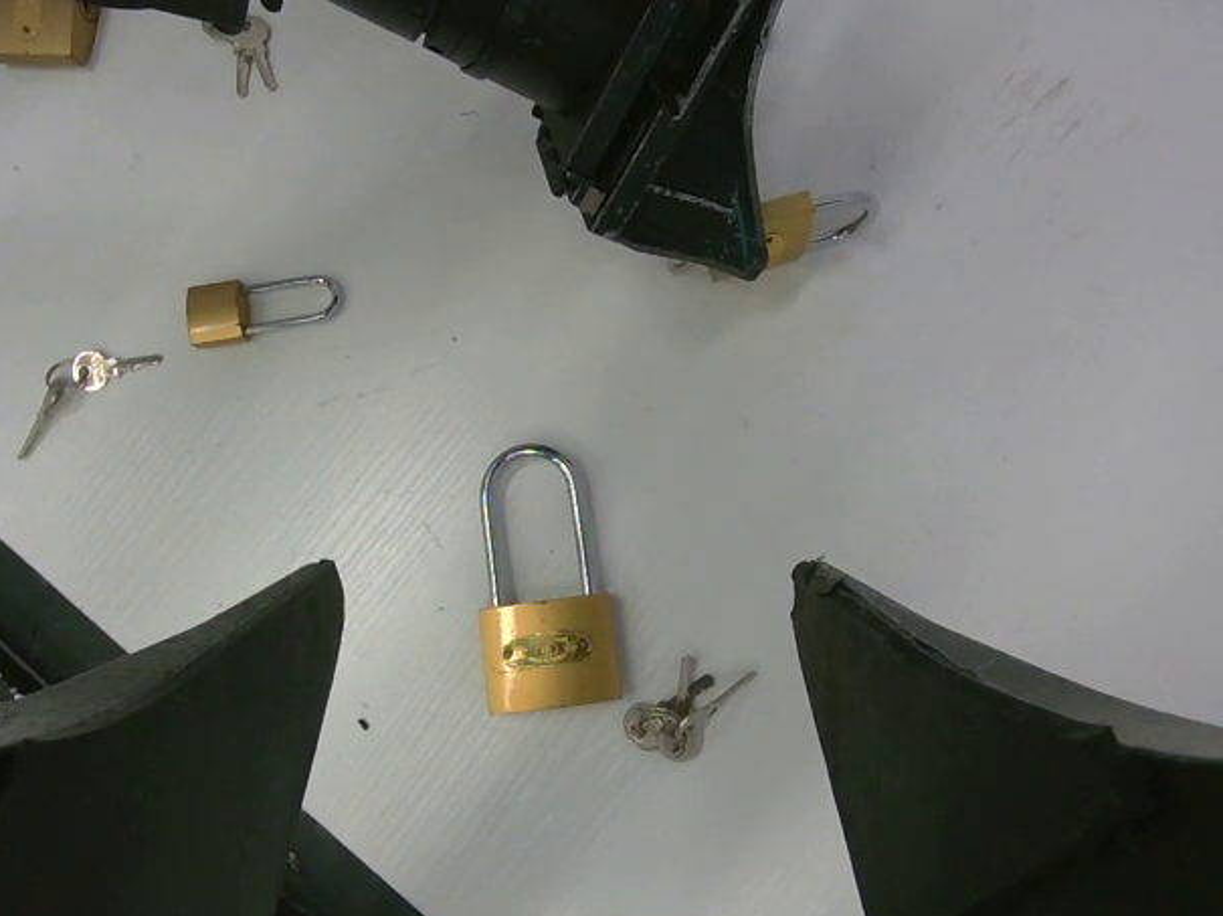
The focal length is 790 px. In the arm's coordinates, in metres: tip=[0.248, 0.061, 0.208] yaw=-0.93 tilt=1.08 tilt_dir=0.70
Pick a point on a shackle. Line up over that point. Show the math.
Shackle: at (516, 453)
Spot straight below the gripper: (612, 609)
Gap right in the image ~ -0.044 m
Gap up in the image ~ 0.070 m
Image right, in the arm's axes = (cos(yaw), sin(yaw)) = (cos(-0.93), sin(-0.93)) = (0.598, -0.802)
Image up, in the arm's axes = (-sin(yaw), cos(yaw)) = (0.802, 0.598)
Move = gap right * image right + gap up * image up = -0.044 * (0.598, -0.802) + 0.070 * (0.802, 0.598) = (0.030, 0.077) m
Target = tip + move = (0.248, 0.061) + (0.030, 0.077) = (0.278, 0.138) m
Distance to move = sqrt(0.030**2 + 0.077**2) = 0.083 m
Lined up before the move (within 0.02 m)? 0.083 >= 0.02, so no
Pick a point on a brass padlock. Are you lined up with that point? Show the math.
Brass padlock: at (61, 35)
Spot straight below the gripper: (612, 609)
Gap right in the image ~ -0.286 m
Gap up in the image ~ 0.294 m
Image right, in the arm's axes = (cos(yaw), sin(yaw)) = (cos(-0.93), sin(-0.93)) = (0.598, -0.802)
Image up, in the arm's axes = (-sin(yaw), cos(yaw)) = (0.802, 0.598)
Move = gap right * image right + gap up * image up = -0.286 * (0.598, -0.802) + 0.294 * (0.802, 0.598) = (0.065, 0.405) m
Target = tip + move = (0.248, 0.061) + (0.065, 0.405) = (0.313, 0.466) m
Distance to move = sqrt(0.065**2 + 0.405**2) = 0.410 m
Lined up (within 0.02 m)? 0.410 >= 0.02, so no
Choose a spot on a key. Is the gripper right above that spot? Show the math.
Key: at (61, 383)
Spot straight below the gripper: (612, 609)
Gap right in the image ~ -0.273 m
Gap up in the image ~ 0.110 m
Image right, in the arm's axes = (cos(yaw), sin(yaw)) = (cos(-0.93), sin(-0.93)) = (0.598, -0.802)
Image up, in the arm's axes = (-sin(yaw), cos(yaw)) = (0.802, 0.598)
Move = gap right * image right + gap up * image up = -0.273 * (0.598, -0.802) + 0.110 * (0.802, 0.598) = (-0.075, 0.285) m
Target = tip + move = (0.248, 0.061) + (-0.075, 0.285) = (0.173, 0.346) m
Distance to move = sqrt((-0.075)**2 + 0.285**2) = 0.295 m
Lined up (within 0.02 m)? 0.295 >= 0.02, so no
